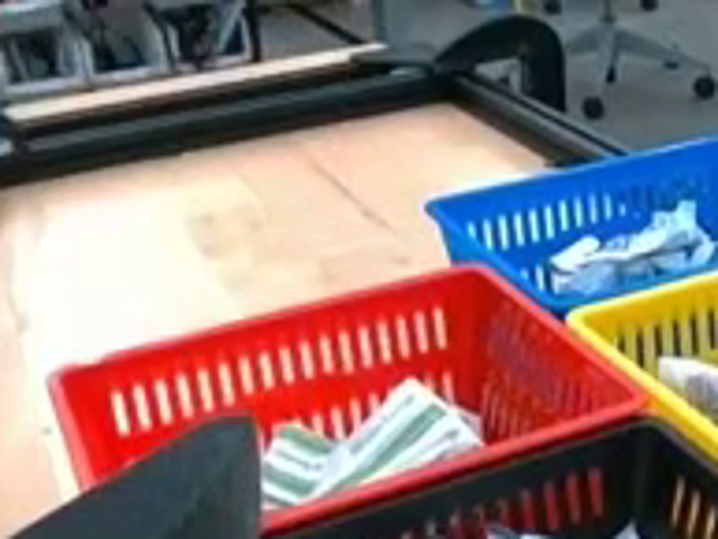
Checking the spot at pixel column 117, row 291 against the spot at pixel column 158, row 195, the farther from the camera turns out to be the spot at pixel column 158, row 195.
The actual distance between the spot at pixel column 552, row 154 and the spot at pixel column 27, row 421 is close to 34 cm.
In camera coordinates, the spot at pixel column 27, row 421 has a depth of 47 cm.
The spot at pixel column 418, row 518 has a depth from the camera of 31 cm.
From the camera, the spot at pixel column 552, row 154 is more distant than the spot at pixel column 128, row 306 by 12 cm.
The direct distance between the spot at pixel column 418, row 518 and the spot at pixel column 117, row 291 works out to 30 cm.
